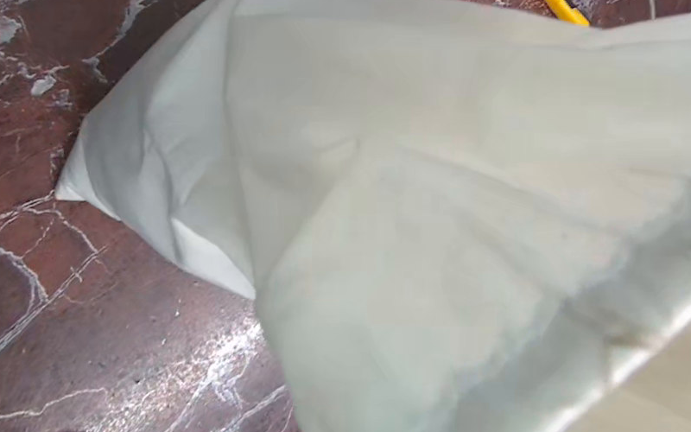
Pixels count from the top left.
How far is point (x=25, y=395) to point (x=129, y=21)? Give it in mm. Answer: 193 millimetres
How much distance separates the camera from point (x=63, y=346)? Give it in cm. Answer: 32.9 centimetres
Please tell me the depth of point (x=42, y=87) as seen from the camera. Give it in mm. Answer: 301 millimetres
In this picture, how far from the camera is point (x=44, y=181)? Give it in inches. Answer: 12.2 inches
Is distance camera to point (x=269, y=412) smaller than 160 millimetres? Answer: nope
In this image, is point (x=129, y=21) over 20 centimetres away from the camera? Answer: yep
